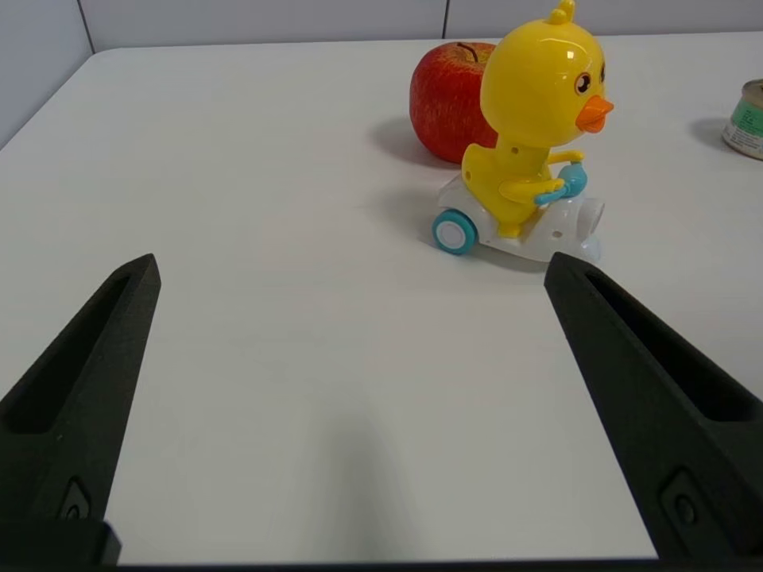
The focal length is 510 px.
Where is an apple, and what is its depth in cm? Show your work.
Location: (449, 121)
Edges: (451, 43), (453, 162)
Size in the image = √((453 - 451)² + (162 - 43)²) = 119 px
Real size ≈ 7.7 cm
Distance from the camera = focal length × real size / size in the image = 510 × 7.7 / 119 = 33.0 cm
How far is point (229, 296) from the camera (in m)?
0.272
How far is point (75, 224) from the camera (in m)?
0.328
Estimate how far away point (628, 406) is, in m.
0.090
